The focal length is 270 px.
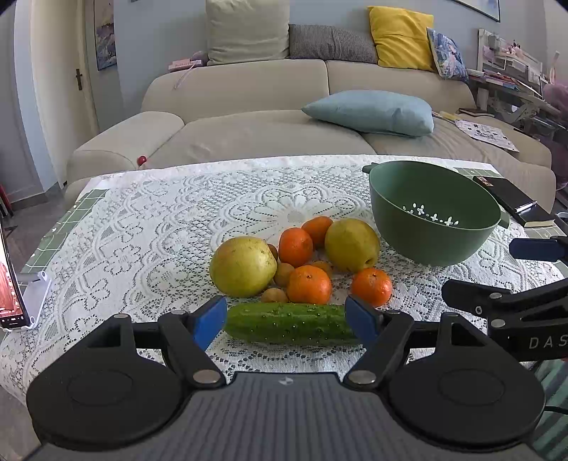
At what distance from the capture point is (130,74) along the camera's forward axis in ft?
3.886

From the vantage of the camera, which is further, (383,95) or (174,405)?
(383,95)

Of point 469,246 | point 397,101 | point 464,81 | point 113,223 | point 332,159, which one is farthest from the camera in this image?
point 464,81

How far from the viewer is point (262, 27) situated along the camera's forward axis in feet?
3.460

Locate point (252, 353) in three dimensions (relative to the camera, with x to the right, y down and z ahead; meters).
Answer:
(-0.031, 0.109, 0.229)

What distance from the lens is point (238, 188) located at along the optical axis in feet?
1.642

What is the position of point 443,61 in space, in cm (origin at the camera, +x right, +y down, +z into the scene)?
(91.6, -101.4, 107.3)

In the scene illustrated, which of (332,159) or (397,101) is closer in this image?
(332,159)

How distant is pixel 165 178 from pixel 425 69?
1.511 m

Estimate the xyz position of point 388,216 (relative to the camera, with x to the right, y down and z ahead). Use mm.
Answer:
(122, -24, 295)

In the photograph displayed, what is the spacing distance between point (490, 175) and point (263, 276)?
71.4cm

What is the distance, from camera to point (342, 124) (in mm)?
835

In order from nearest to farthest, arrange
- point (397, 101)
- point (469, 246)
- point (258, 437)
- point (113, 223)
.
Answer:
1. point (258, 437)
2. point (469, 246)
3. point (113, 223)
4. point (397, 101)

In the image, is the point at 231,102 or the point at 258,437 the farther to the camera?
the point at 231,102

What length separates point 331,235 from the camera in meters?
0.293

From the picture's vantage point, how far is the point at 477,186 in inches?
12.97

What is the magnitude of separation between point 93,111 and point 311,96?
8.132 feet

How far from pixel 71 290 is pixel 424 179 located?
57.7 cm

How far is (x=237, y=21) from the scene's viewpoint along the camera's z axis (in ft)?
3.330

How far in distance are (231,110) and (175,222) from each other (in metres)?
0.983

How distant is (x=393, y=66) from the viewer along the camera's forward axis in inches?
45.19

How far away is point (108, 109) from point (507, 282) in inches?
124.08

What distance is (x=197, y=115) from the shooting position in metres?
1.186
